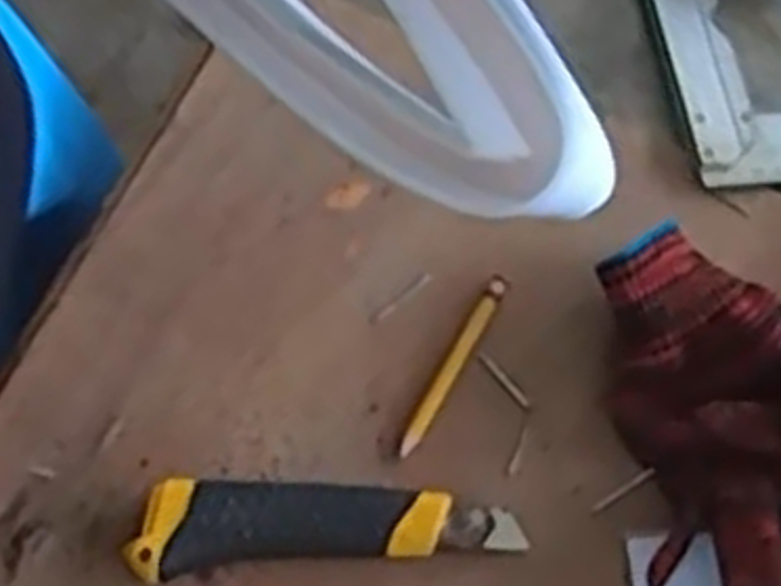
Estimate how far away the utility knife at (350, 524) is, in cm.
63.4
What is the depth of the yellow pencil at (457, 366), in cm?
67.1
